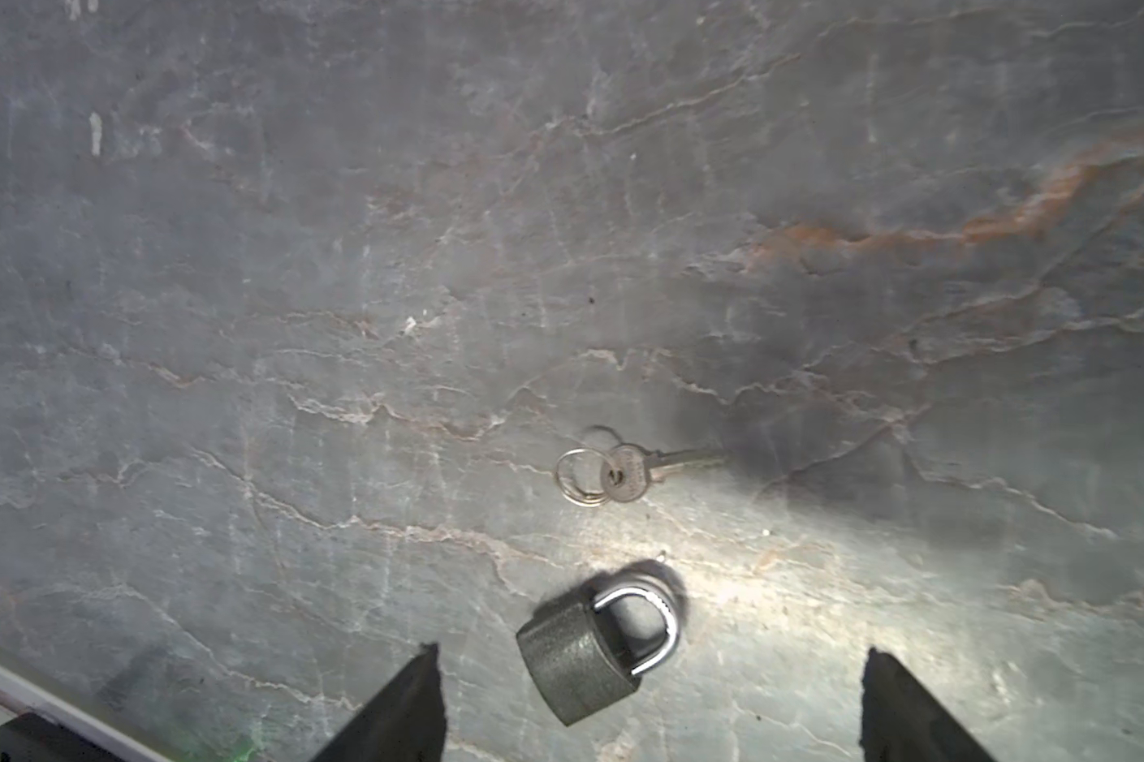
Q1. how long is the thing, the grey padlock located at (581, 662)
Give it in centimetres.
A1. 5.2 cm

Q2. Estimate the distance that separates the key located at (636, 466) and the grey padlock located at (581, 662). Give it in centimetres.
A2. 5.9 cm

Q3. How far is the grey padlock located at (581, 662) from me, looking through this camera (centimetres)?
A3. 16.8 cm

